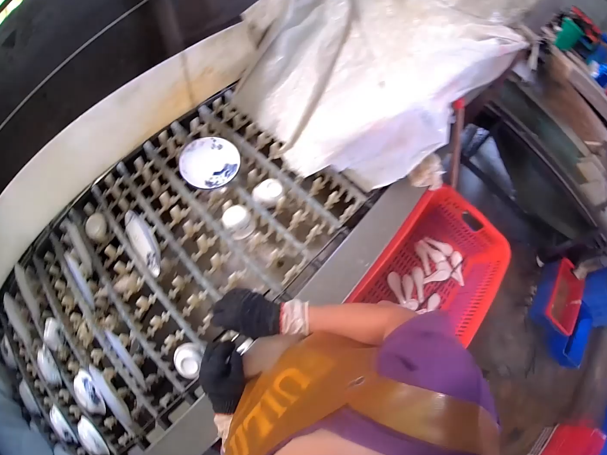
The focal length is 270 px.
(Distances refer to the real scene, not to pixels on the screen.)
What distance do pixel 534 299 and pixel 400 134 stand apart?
1868 mm

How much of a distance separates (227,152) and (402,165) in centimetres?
43.8

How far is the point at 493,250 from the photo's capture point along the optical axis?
0.716m

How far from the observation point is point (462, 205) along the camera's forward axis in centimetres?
75.7

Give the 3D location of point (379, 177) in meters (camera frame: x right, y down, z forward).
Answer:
(0.184, -0.123, 0.623)

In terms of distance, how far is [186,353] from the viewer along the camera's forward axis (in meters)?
0.449

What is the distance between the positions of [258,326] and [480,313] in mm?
620

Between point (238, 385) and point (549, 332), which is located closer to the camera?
point (238, 385)

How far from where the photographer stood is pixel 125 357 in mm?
384

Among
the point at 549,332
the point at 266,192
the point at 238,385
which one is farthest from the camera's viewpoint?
the point at 549,332

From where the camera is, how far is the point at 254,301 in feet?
1.468

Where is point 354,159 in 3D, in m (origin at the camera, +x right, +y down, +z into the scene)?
(0.116, -0.159, 0.596)

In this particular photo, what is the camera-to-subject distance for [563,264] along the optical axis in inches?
50.89

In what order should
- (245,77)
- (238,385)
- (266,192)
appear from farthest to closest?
(245,77) → (266,192) → (238,385)

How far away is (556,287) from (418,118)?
1.925 metres

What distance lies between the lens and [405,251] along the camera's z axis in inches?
33.61

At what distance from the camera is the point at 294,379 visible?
0.279 meters

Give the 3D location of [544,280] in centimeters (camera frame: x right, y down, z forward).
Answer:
(182.8, 44.5, 138.0)

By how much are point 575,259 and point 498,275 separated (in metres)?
1.772

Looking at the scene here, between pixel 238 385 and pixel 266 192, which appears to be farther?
pixel 266 192

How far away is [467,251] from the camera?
0.811 metres

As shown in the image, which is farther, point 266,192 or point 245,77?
point 245,77

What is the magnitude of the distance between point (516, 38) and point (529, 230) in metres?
1.865
